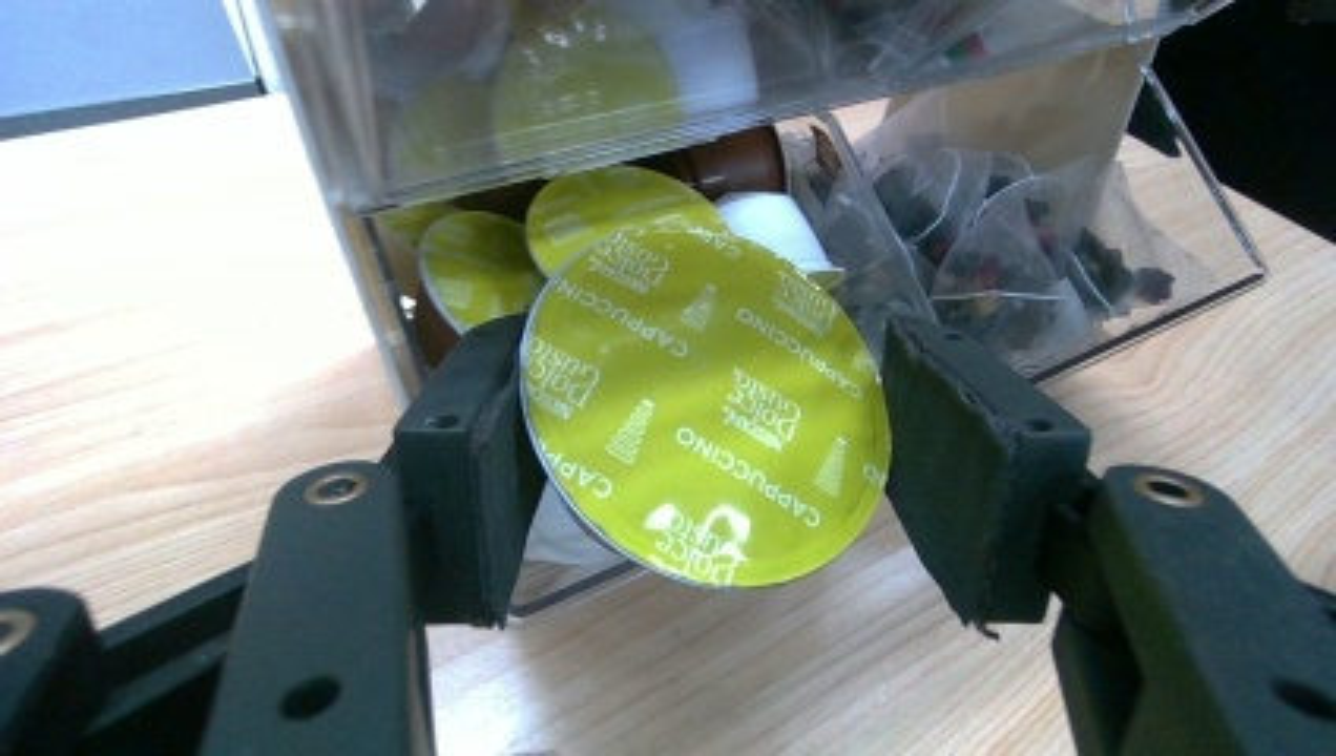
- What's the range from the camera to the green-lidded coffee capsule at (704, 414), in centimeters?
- 8.2 centimeters
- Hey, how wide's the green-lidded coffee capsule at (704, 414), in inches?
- 1.9 inches
